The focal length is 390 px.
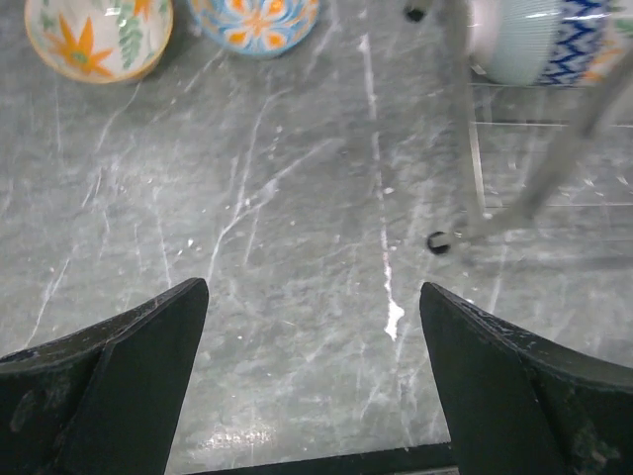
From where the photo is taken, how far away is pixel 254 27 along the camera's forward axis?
1.310 ft

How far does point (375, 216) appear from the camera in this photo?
399 millimetres

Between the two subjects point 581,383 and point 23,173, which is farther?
point 23,173

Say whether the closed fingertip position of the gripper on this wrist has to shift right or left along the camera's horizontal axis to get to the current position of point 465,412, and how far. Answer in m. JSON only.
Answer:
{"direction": "right", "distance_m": 0.039}

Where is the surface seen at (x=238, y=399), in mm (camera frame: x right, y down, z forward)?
(-72, 149, 360)

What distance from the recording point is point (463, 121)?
358mm

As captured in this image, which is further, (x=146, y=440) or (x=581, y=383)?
(x=146, y=440)

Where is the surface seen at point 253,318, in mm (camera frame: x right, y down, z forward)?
(-59, 75, 371)

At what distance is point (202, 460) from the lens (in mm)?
350

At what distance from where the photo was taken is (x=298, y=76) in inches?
16.02

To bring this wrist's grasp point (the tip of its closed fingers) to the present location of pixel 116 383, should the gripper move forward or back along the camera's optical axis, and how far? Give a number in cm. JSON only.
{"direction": "back", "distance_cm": 6.4}

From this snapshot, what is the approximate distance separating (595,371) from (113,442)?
99 mm

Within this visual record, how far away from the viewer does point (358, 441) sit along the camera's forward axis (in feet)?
1.211

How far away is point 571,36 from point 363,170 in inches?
8.09

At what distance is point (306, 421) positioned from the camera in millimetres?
366

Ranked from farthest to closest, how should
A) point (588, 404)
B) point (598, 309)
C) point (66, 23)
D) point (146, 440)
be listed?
1. point (598, 309)
2. point (66, 23)
3. point (146, 440)
4. point (588, 404)

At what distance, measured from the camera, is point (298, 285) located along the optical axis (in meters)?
0.380

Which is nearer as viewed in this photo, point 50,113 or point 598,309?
point 50,113

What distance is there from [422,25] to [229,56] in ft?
0.720

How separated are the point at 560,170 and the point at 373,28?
292 mm

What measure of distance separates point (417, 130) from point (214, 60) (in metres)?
0.226

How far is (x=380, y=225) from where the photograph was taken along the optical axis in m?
0.398

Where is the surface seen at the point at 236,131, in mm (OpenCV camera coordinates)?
(-79, -110, 391)

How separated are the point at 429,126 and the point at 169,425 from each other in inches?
15.39

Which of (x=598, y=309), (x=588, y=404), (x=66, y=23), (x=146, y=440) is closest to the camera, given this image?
(x=588, y=404)

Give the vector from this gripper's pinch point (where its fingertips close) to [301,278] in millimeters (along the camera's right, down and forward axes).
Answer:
(-15, 19, 232)

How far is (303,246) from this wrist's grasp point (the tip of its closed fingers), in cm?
23.7
